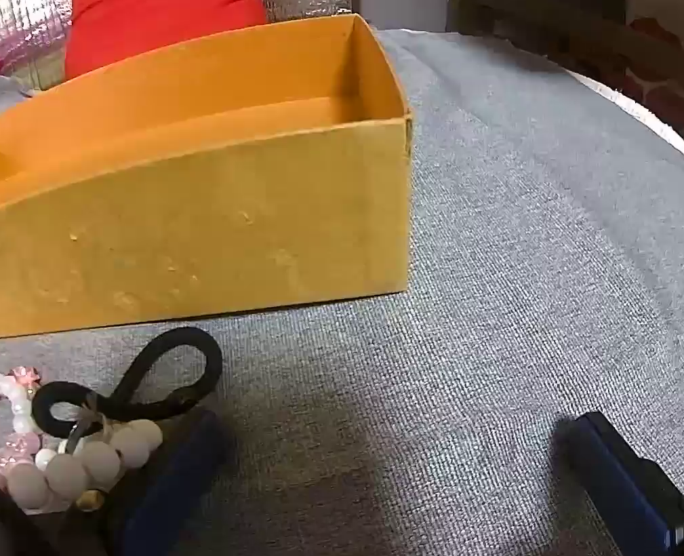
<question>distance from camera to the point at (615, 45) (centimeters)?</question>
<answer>Depth: 44.0 centimeters.</answer>
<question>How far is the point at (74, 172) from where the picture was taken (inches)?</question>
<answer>It's about 10.0 inches away.</answer>
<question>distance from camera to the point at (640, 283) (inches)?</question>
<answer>Approximately 5.2 inches.</answer>
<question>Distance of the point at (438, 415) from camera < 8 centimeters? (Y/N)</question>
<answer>N</answer>
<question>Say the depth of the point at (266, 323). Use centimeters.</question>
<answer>The camera is 13.9 centimeters from the point at (266, 323).</answer>
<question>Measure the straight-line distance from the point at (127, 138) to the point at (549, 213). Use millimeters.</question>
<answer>They're about 291 millimeters apart.</answer>
